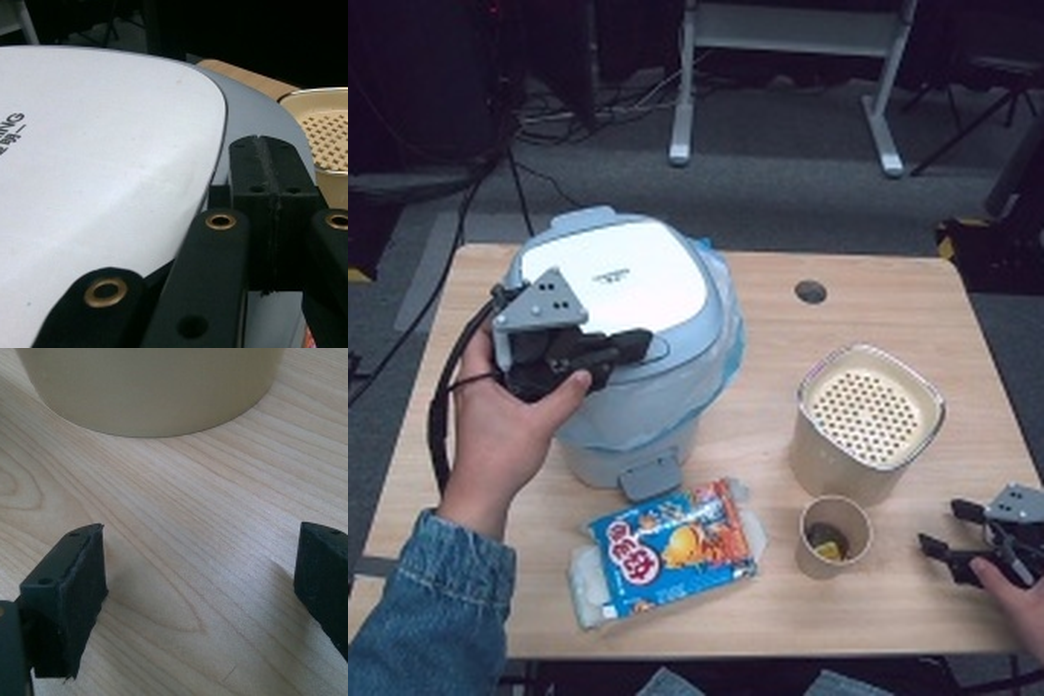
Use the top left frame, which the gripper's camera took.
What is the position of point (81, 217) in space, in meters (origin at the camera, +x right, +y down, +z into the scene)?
(-0.027, 0.013, 0.113)

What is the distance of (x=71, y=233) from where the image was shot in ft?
0.359

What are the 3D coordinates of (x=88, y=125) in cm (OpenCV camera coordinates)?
(-3.2, -1.9, 14.4)

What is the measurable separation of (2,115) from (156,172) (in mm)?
67

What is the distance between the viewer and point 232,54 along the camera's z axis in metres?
1.228

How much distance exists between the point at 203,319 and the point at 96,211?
0.070 metres

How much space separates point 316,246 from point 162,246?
0.043m

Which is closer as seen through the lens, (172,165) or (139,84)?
(172,165)

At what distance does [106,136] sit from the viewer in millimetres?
140

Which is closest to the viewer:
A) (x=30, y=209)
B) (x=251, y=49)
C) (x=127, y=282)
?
(x=127, y=282)

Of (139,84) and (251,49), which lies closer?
(139,84)

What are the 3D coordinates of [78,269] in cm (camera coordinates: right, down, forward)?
(-2.3, 2.4, 9.1)

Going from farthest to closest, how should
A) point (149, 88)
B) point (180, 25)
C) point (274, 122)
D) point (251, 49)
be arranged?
point (180, 25) → point (251, 49) → point (149, 88) → point (274, 122)

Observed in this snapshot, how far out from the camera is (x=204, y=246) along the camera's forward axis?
6.7 centimetres

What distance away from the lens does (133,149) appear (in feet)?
0.436

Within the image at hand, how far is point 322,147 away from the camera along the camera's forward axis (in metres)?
0.346

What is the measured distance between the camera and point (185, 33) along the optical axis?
4.737 feet

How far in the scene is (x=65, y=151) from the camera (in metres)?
0.135

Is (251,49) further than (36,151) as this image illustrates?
Yes

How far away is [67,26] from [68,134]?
7.528 feet

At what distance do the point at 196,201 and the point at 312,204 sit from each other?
3.6 centimetres

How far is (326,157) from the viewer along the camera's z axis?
1.096 feet

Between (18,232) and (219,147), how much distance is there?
67 mm
